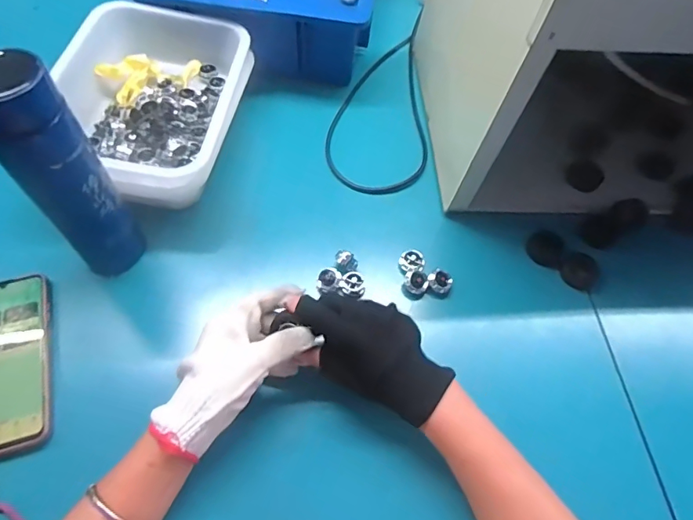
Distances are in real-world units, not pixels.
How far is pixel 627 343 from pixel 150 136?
565mm

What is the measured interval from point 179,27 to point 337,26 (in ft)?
0.673

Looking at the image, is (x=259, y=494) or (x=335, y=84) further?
(x=335, y=84)

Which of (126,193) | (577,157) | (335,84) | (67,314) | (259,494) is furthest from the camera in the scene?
(335,84)

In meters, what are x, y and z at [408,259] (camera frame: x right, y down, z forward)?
(0.066, -0.002, 0.502)

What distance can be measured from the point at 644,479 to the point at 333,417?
11.41 inches

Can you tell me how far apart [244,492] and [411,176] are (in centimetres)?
38.3

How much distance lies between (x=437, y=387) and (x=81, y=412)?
423 mm

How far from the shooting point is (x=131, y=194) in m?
0.468

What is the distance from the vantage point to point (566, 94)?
1.977ft

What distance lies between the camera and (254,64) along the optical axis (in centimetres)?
57.7

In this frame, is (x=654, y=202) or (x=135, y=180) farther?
(x=654, y=202)

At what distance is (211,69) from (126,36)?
0.103m

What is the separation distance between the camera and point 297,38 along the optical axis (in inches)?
22.46

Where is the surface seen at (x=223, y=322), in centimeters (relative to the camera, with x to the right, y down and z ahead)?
(-10.2, 5.1, 38.5)

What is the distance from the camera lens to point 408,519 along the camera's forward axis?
1.368 ft

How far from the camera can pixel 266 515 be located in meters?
0.414

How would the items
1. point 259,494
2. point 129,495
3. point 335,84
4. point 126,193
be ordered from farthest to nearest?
1. point 335,84
2. point 126,193
3. point 259,494
4. point 129,495

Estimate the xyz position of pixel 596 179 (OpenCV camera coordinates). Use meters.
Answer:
(0.295, -0.097, 0.559)

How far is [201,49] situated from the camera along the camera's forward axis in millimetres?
621

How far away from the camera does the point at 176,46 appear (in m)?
0.606

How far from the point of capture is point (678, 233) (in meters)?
0.554

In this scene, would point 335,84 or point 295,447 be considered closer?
point 295,447
